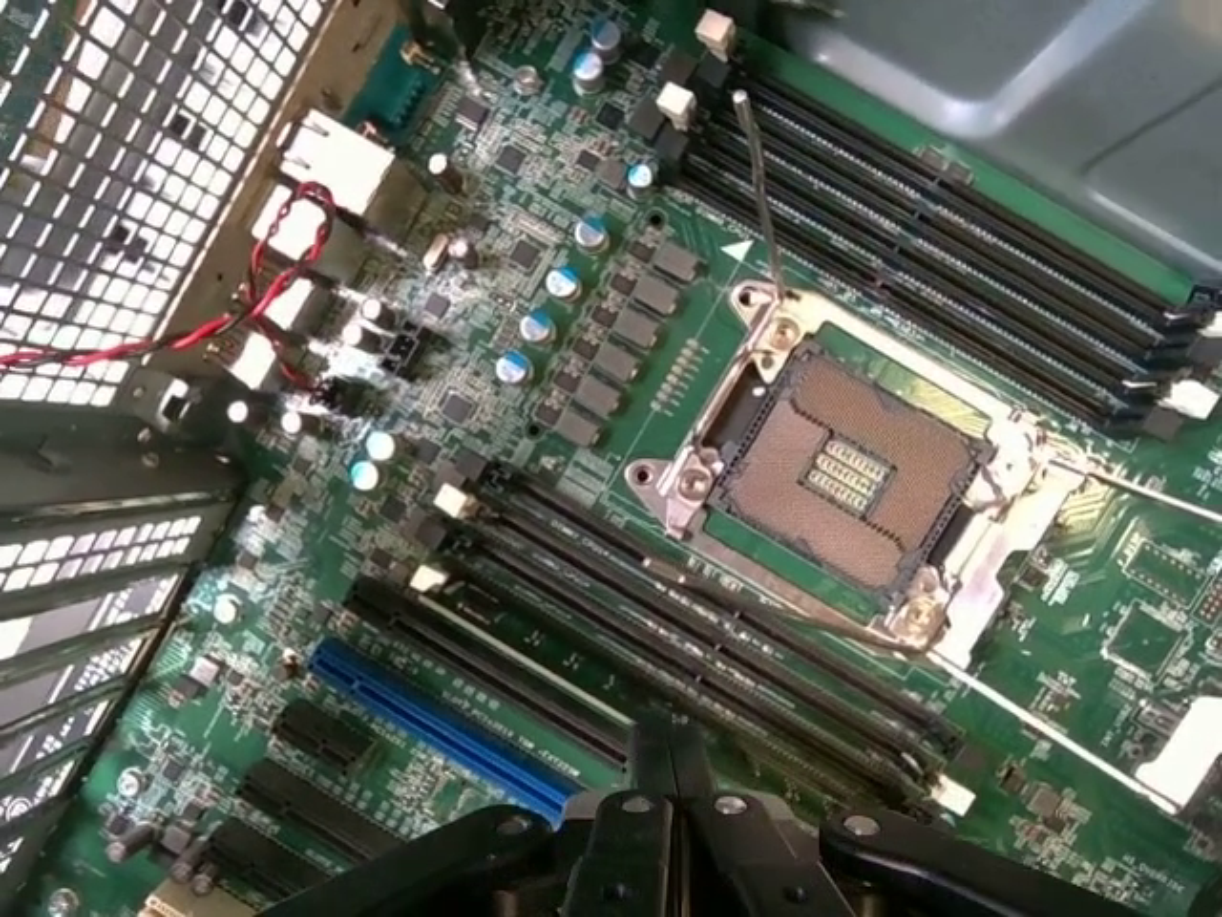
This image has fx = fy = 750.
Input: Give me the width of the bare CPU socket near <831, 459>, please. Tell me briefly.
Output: The bare CPU socket near <831, 459> has a width of 5.8 cm.
